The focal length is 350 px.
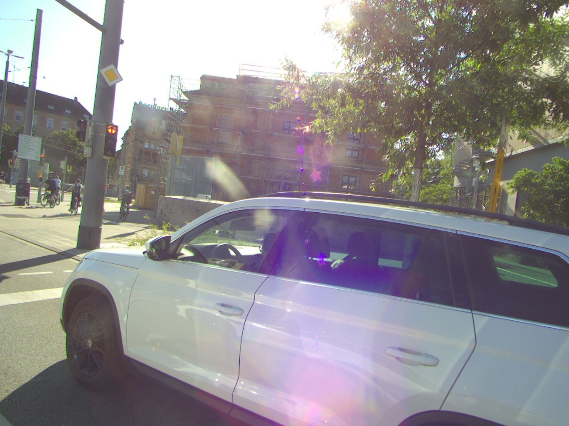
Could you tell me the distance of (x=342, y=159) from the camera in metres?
32.8

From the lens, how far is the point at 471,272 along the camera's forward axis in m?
1.51

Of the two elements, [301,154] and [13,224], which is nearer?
[13,224]

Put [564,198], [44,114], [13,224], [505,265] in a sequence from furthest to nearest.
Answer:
[44,114]
[564,198]
[13,224]
[505,265]

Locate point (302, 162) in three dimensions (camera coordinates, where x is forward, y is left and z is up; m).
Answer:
(31.72, -1.65, 4.43)

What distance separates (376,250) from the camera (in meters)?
1.78

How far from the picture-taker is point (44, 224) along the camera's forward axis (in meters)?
13.6

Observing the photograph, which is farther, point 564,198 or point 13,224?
point 564,198

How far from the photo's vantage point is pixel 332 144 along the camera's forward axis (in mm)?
6317

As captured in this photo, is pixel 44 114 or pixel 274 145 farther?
pixel 44 114

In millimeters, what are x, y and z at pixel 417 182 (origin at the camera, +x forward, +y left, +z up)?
(4659, -1798, 398)

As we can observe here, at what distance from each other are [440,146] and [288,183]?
2718cm

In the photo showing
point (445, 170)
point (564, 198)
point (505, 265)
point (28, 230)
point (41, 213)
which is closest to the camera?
point (505, 265)

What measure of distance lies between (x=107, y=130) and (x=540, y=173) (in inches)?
1029

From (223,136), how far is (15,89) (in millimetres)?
68403

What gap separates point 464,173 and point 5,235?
30.5m

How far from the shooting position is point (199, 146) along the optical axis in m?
34.1

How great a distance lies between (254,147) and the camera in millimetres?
33747

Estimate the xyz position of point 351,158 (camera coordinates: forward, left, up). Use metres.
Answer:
(33.09, -6.37, 5.01)

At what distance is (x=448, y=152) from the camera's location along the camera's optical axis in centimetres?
511

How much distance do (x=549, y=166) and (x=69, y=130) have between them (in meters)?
80.7

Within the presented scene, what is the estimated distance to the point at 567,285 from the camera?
1356 mm

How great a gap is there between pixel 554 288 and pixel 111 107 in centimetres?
1017
